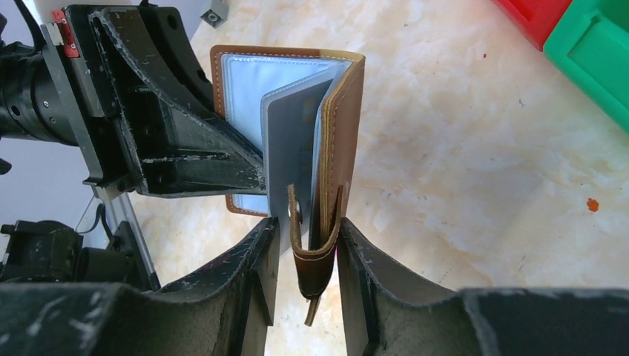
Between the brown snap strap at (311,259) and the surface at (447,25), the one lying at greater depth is the surface at (447,25).
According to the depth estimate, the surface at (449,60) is 24.6 centimetres from the camera.
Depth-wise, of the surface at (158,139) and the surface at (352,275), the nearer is the surface at (352,275).
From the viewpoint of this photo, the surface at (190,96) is 16.7 centimetres away.
